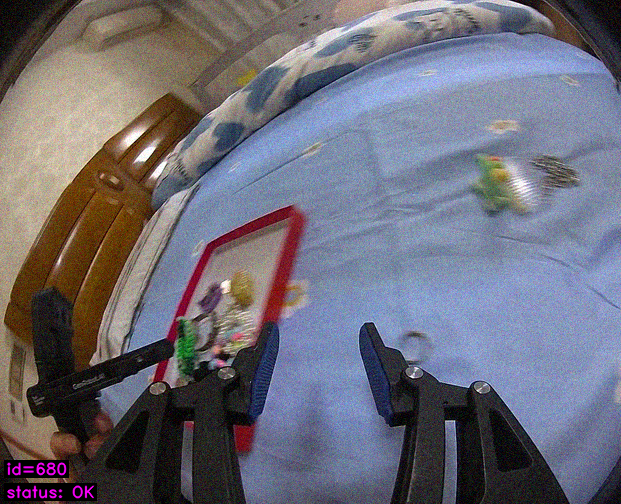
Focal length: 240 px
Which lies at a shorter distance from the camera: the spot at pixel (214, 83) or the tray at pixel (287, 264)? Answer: The tray at pixel (287, 264), by the look of it.
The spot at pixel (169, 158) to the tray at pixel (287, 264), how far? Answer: Looks like 110.0 cm.
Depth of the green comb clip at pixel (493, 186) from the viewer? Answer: Roughly 16.7 cm from the viewpoint.
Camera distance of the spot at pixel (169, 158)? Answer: It's roughly 93.2 cm from the lens.
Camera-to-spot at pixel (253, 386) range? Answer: The depth is 7.5 cm.
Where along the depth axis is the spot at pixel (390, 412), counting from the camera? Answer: It's roughly 6.4 cm from the lens.
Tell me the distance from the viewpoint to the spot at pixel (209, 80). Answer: 117.5 cm, roughly.
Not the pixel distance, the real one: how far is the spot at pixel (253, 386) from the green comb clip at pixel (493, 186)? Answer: Around 23.8 cm.
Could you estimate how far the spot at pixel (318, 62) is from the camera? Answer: The spot at pixel (318, 62) sits about 56.6 cm away.
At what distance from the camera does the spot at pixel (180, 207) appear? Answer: Roughly 75.4 cm from the viewpoint.
